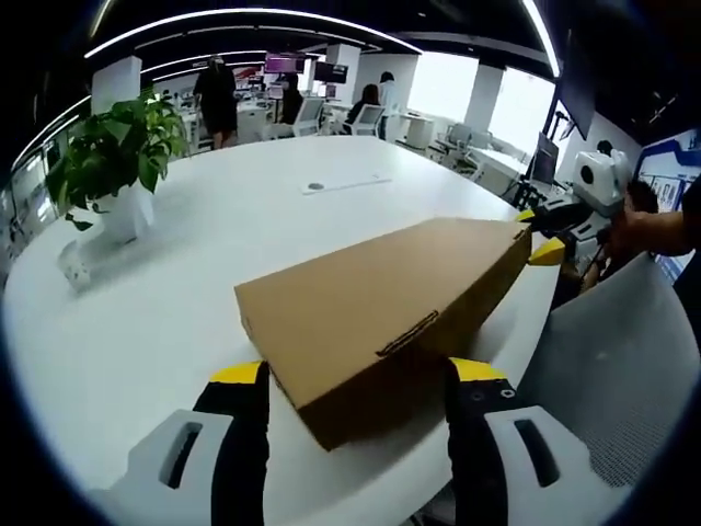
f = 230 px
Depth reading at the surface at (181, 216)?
0.41 meters
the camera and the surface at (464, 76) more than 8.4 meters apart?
no
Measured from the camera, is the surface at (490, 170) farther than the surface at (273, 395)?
yes
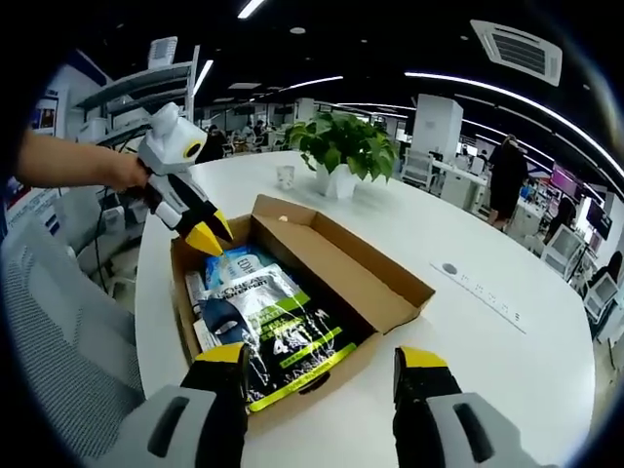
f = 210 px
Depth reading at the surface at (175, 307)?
0.27 meters
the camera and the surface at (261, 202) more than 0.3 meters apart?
yes
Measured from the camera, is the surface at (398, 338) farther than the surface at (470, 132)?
no
